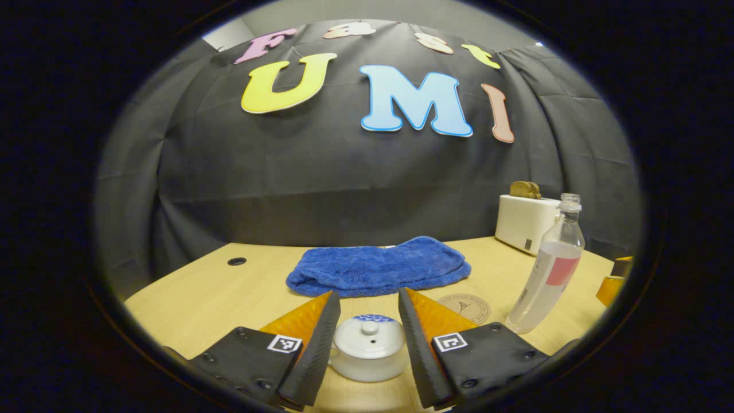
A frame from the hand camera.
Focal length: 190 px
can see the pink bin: No.
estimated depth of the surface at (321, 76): 44.5 cm.
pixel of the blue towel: (378, 267)
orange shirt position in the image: Not in frame.
